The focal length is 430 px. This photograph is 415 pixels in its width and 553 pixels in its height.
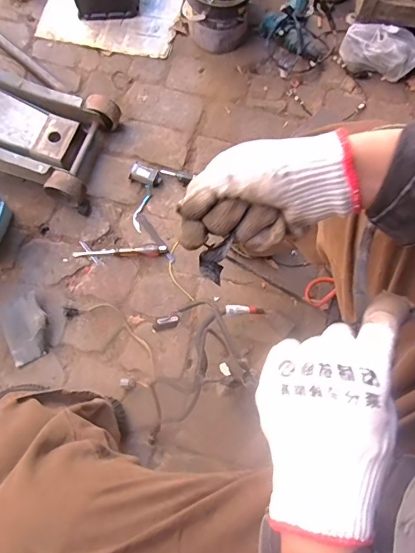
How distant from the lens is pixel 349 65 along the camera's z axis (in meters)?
1.061

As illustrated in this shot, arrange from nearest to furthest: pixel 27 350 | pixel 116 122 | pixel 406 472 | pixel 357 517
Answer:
pixel 357 517 < pixel 406 472 < pixel 27 350 < pixel 116 122

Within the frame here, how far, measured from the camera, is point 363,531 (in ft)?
0.865

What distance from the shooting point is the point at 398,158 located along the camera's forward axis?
0.967 feet

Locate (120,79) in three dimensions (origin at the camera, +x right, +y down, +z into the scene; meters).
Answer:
(-0.223, -0.504, 1.070)

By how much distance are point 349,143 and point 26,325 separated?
800mm

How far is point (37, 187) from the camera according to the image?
3.275 ft

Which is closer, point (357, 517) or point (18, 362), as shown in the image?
point (357, 517)

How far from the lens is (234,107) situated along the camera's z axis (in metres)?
1.058

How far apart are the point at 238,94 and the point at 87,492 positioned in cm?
95.0

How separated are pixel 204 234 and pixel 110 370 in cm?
65.2

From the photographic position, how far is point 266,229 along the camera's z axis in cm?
33.0

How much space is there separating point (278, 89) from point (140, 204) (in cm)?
45.9

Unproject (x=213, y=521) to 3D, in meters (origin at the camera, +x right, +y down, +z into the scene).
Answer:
(0.006, 0.235, 0.423)

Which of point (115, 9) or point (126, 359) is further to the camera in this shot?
point (115, 9)

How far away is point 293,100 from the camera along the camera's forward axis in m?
1.048

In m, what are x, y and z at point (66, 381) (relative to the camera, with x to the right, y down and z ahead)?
(-0.294, 0.218, 0.901)

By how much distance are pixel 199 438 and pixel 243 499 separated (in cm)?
45.0

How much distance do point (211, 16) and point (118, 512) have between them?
1.015m

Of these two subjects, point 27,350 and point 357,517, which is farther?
point 27,350

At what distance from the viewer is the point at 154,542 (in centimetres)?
39.9

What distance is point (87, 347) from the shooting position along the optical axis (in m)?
0.919

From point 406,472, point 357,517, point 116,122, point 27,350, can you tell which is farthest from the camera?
point 116,122
